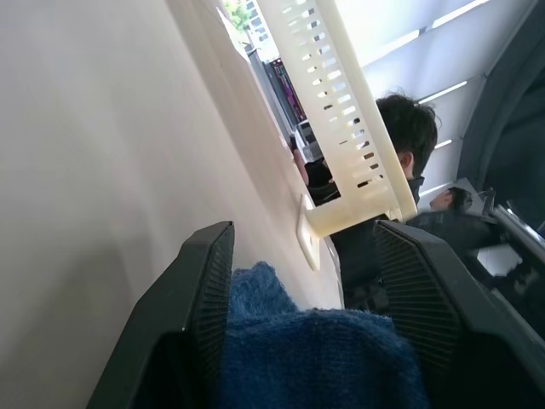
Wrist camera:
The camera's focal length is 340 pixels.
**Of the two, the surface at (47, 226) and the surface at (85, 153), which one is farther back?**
The surface at (85, 153).

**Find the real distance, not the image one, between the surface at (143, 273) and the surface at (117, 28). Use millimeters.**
112 mm.

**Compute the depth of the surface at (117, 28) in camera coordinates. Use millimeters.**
142 mm.

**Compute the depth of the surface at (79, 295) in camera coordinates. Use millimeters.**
72 mm.

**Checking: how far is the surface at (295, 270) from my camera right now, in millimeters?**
276 mm.

